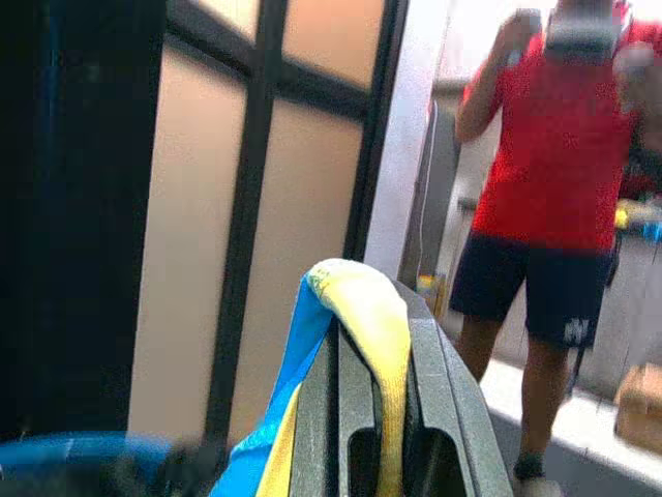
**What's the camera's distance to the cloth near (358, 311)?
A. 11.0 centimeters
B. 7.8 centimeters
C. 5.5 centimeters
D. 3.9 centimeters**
B. 7.8 centimeters

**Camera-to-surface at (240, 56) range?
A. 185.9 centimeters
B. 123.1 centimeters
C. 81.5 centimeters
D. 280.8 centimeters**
C. 81.5 centimeters

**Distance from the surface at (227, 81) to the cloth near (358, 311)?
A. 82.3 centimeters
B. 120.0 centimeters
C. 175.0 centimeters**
A. 82.3 centimeters

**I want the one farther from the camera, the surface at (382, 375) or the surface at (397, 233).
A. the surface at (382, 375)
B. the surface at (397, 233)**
B. the surface at (397, 233)

